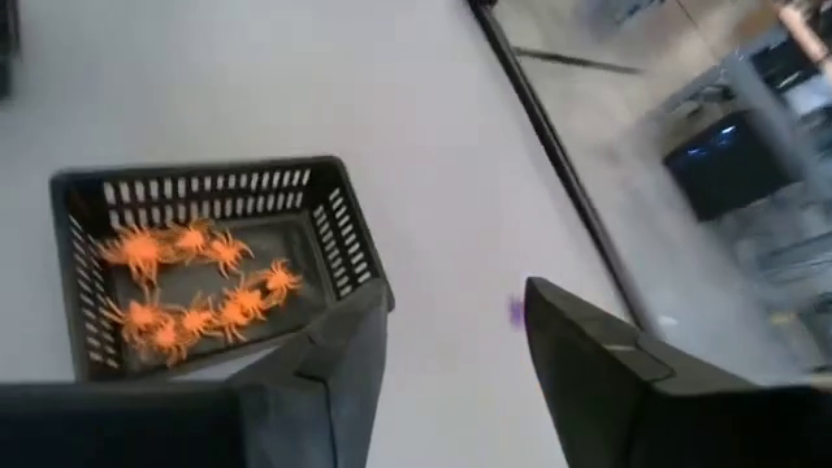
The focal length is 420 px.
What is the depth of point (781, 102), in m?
2.37
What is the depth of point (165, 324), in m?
0.23
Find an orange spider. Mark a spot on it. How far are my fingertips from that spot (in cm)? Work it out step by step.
Where the fingertips would meet: at (456, 302), depth ≈ 10.9 cm
Orange spider: at (226, 248), depth ≈ 26.4 cm
Ahead = object depth - fingertip depth = 26.4 - 10.9 = 15.5 cm
Right of the fingertips ≈ -12.9 cm
Down from the fingertips ≈ -0.7 cm
Distance = √(ahead² + right² + down²) = √(15.5² + (-12.9)² + (-0.7)²) = 20.2 cm
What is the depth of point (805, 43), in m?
2.10
